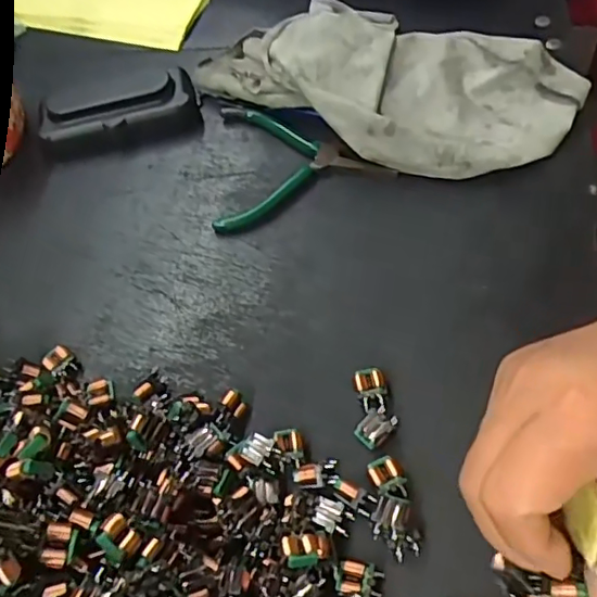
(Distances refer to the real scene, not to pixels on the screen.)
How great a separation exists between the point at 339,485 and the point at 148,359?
0.413ft

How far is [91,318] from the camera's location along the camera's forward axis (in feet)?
1.162

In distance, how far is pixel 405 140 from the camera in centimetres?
35.9

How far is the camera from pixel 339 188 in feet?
1.237

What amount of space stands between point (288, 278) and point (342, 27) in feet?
0.507

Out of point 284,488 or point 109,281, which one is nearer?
point 284,488

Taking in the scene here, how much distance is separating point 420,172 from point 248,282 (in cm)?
12.3

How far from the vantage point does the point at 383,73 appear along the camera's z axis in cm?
36.0

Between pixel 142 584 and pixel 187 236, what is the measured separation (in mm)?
209

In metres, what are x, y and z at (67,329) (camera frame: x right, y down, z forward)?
(-0.132, 0.018, 0.355)

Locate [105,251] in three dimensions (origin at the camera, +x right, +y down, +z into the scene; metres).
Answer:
(-0.116, -0.029, 0.374)

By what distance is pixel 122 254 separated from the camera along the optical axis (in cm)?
37.2

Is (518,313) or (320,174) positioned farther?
(320,174)

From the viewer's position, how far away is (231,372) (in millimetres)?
329

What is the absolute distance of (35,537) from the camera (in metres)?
0.225

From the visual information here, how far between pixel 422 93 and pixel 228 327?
18.3 centimetres

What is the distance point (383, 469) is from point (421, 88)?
0.745 ft

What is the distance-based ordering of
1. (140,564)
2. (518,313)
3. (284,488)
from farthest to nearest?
1. (518,313)
2. (284,488)
3. (140,564)

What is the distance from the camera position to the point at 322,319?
339 mm

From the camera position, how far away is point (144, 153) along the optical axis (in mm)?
411

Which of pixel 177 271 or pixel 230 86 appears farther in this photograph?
pixel 230 86

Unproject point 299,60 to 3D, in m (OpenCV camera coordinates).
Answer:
(0.000, -0.142, 0.369)

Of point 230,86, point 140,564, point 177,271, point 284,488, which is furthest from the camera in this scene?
point 230,86
